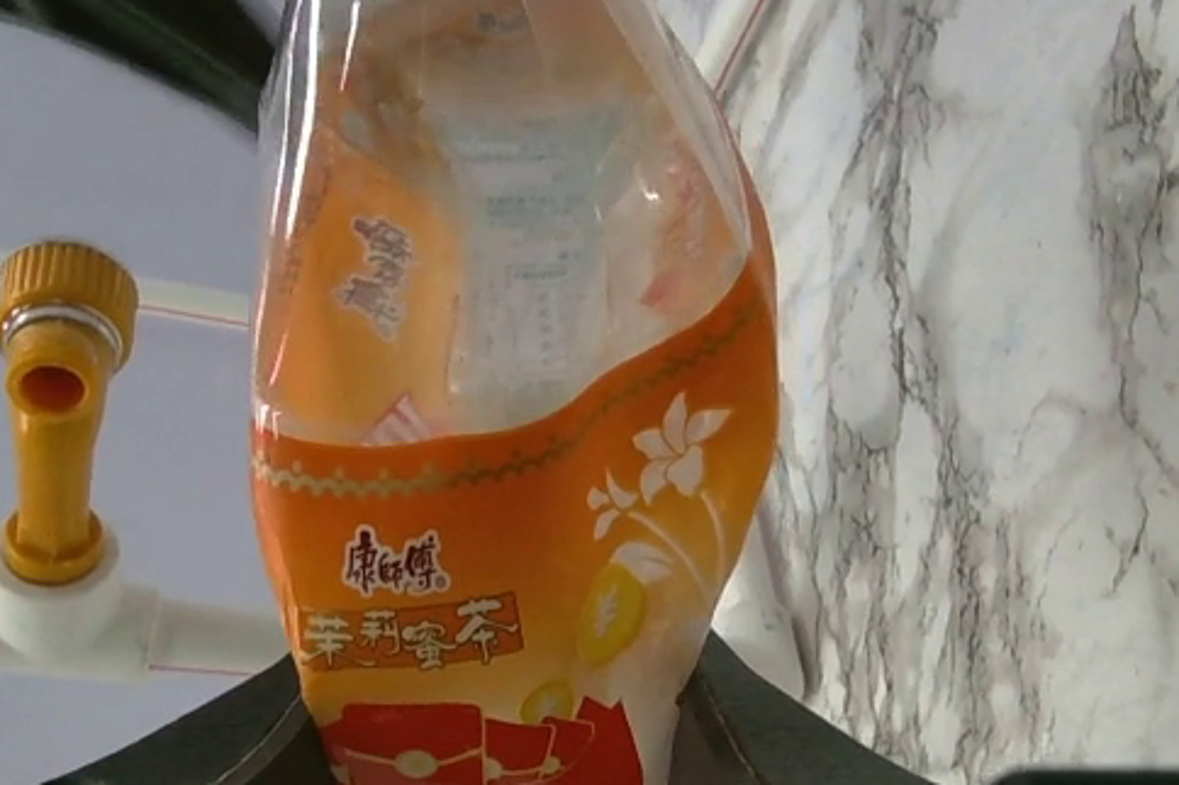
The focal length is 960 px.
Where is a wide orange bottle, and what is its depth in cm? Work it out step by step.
Position in the image: (517, 393)
Edge pixels: (254, 397), (775, 397)
Size in pixels = 775 − 254 = 521 px
True size ≈ 5.3 cm
Depth = focal length × true size / size in pixels = 960 × 5.3 / 521 = 9.8 cm
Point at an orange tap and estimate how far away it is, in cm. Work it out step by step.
Position in the image: (62, 296)
Edge pixels: (31, 580), (73, 244)
Size in pixels = √((73 − 31)² + (580 − 244)²) = 339 px
True size ≈ 10.1 cm
Depth = focal length × true size / size in pixels = 960 × 10.1 / 339 = 28.6 cm
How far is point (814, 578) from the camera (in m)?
0.421
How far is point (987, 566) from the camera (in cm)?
32.4
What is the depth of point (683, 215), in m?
0.094
